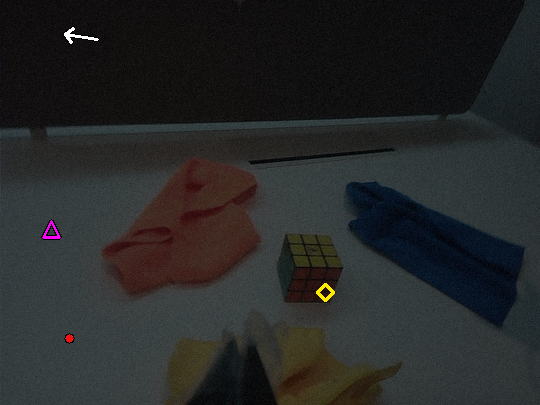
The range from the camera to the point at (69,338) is 36 cm.
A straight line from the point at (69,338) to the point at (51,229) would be 17 cm long.
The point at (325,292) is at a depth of 45 cm.
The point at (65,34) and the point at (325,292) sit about 51 cm from each other.
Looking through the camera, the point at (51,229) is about 47 cm away.
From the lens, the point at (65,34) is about 55 cm away.
